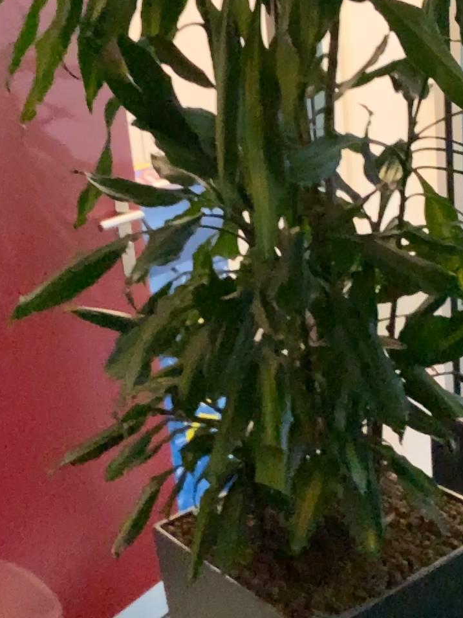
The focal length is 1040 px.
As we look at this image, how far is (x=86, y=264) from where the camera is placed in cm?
113

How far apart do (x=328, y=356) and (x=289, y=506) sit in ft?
0.89

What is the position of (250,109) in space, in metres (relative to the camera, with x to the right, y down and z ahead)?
(0.02, -0.20, 1.06)

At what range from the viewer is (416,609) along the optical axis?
1417 millimetres

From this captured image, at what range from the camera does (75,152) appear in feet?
7.51

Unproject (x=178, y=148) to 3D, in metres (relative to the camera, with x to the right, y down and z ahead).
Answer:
(-0.07, -0.20, 1.29)

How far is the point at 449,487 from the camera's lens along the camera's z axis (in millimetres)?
1918

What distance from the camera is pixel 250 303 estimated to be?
117 cm

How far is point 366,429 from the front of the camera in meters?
1.33

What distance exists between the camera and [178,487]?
1459 mm

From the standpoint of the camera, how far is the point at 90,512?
2.44m

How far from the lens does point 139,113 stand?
1.27 meters

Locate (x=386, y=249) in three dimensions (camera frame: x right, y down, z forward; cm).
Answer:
(19, -7, 127)
